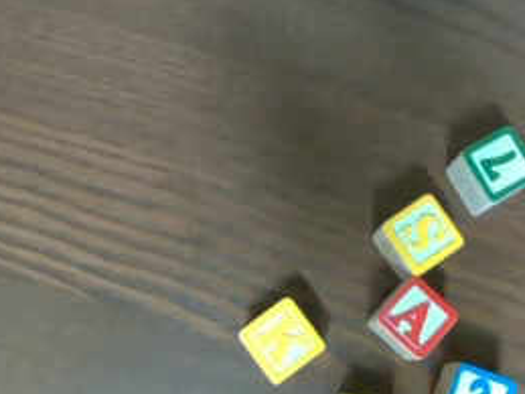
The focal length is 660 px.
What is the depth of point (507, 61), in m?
0.358
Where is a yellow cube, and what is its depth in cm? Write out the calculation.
Location: (282, 342)
Edge pixels: (262, 314), (300, 366)
Apparent size = sqrt((300 - 262)**2 + (366 - 314)**2) = 64 px
Actual size ~ 3.0 cm
Distance = focal length * actual size / apparent size = 660 * 3.0 / 64 = 30.9 cm
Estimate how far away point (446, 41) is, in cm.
35.7
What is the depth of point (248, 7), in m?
0.353
